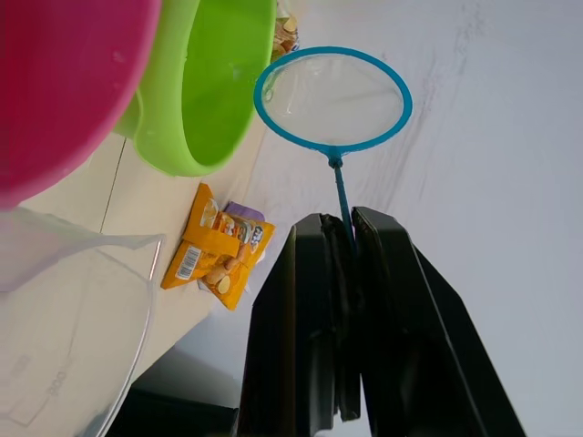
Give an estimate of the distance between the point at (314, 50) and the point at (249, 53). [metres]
That's roughly 0.065 metres.
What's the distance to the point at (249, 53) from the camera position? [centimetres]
That's 24.1 centimetres.
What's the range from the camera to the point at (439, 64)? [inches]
It's roughly 26.5 inches from the lens.
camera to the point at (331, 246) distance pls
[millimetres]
The depth is 77 millimetres.
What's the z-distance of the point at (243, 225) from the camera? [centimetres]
It's roughly 56.5 centimetres from the lens.
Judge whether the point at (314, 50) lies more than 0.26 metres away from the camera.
no
